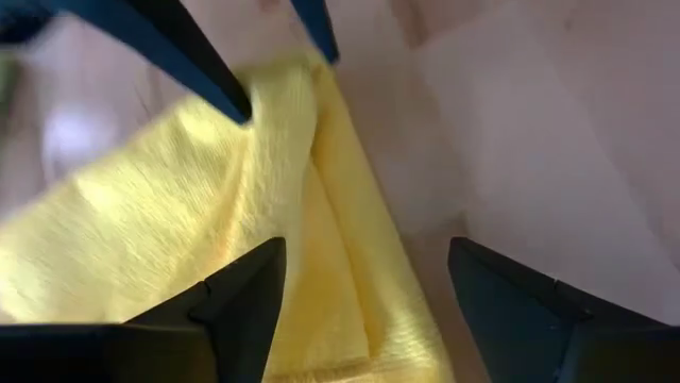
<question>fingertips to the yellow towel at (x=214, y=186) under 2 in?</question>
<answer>no</answer>
